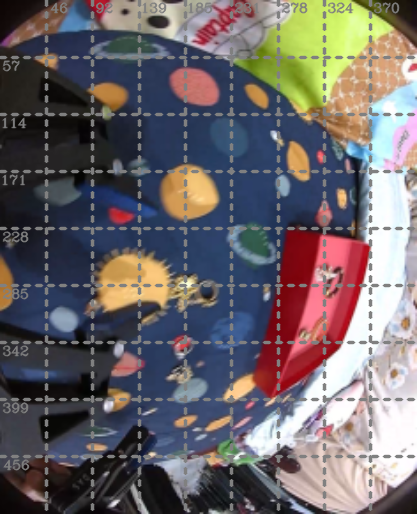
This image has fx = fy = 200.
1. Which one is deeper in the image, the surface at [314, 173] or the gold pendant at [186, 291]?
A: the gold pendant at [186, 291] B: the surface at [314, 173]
B
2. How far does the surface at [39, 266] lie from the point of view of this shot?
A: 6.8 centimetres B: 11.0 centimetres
B
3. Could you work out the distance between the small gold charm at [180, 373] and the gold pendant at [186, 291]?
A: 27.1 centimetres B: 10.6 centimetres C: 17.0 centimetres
B
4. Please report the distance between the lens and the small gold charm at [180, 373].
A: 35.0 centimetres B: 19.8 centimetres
B
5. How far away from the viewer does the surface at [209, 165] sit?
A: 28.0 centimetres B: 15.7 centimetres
B
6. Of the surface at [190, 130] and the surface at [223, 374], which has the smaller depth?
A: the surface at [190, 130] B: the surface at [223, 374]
A
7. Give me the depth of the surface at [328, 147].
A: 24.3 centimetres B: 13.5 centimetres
A
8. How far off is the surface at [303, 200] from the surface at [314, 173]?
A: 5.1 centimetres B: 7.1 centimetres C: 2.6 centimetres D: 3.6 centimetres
A
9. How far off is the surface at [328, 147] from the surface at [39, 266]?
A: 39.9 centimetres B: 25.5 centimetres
A
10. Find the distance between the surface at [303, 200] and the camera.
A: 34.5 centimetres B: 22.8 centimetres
B
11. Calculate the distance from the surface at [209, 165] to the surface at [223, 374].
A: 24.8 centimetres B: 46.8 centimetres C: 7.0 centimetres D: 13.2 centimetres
A
